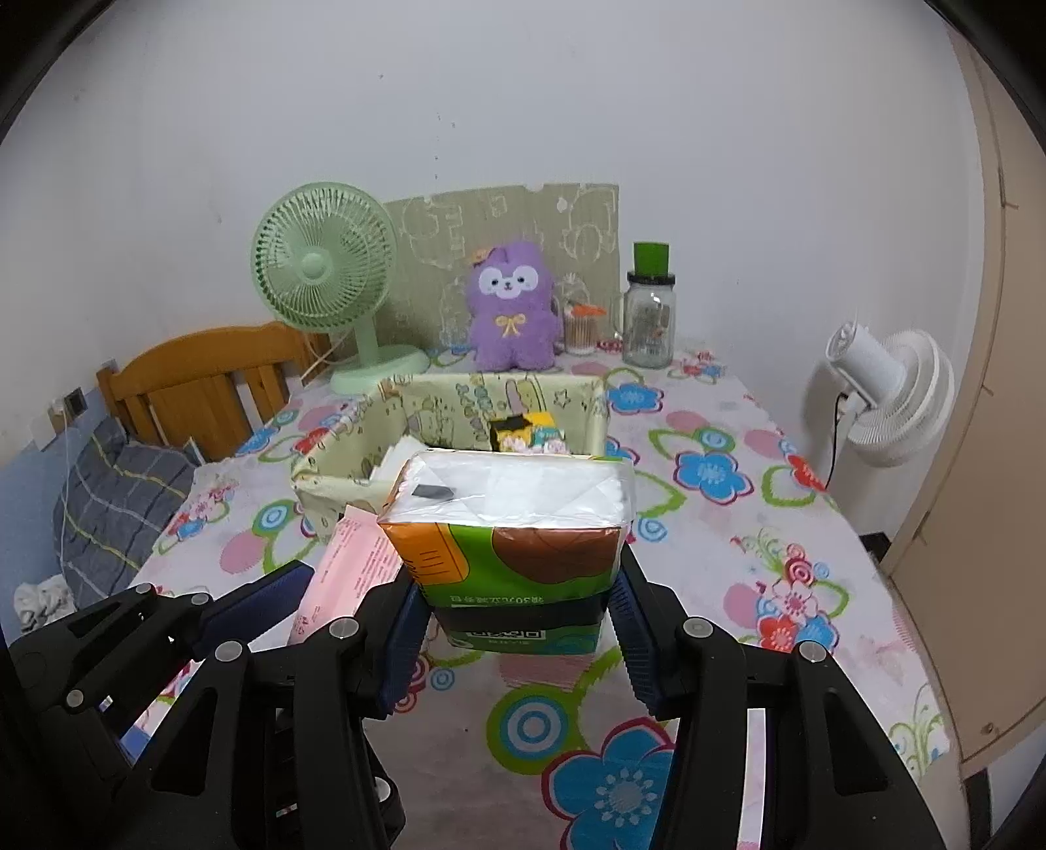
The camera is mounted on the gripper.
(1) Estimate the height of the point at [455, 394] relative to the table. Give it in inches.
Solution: Its height is 3.3 inches.
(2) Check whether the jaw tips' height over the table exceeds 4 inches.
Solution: yes
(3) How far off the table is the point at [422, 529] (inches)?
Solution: It's 6.8 inches up.
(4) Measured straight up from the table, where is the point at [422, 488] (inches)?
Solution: It's 6.9 inches up.
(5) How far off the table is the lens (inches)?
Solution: It's 9.0 inches up.
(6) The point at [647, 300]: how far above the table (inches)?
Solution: Its height is 4.0 inches.
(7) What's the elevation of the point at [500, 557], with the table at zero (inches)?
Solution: Its height is 6.5 inches.
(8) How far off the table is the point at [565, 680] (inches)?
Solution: Its height is 0.0 inches.
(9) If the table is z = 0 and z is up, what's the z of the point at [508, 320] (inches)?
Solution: It's 2.9 inches up.
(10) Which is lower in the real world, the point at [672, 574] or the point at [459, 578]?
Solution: The point at [672, 574] is lower.
